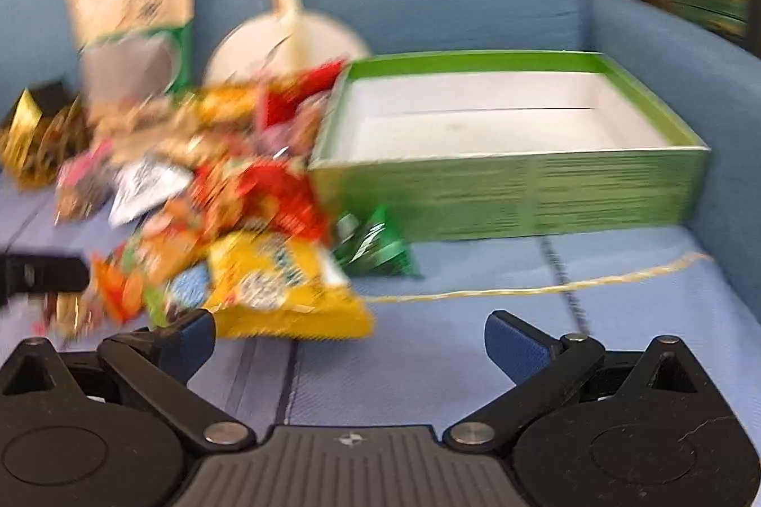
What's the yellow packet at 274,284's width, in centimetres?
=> roughly 7.5 centimetres
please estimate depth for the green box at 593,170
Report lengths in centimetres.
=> roughly 23.7 centimetres
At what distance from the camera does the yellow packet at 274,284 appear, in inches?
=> roughly 8.3 inches
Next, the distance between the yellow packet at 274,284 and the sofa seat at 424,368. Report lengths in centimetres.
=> roughly 9.0 centimetres
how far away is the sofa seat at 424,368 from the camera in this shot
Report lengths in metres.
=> roughly 0.206 metres
